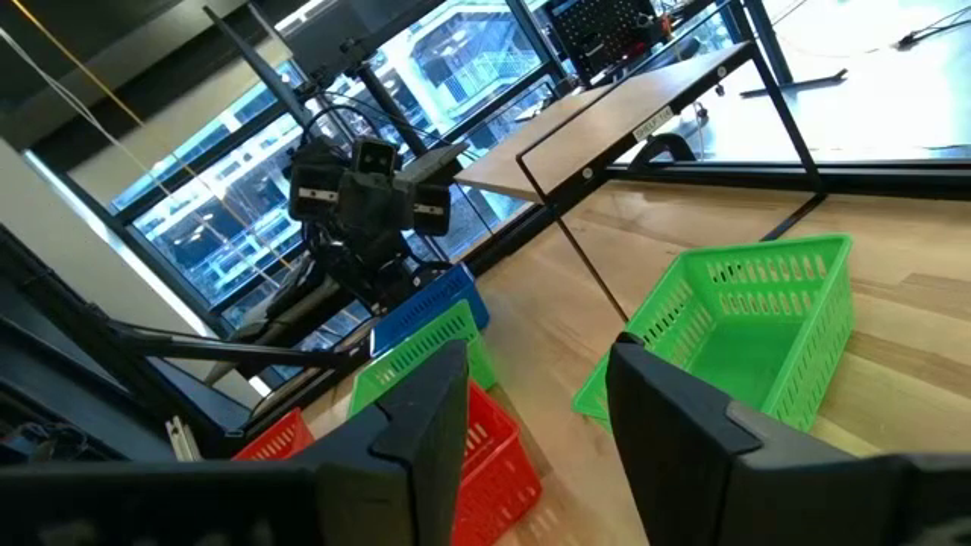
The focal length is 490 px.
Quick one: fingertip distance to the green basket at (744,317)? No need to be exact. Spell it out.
Twenty-nine centimetres

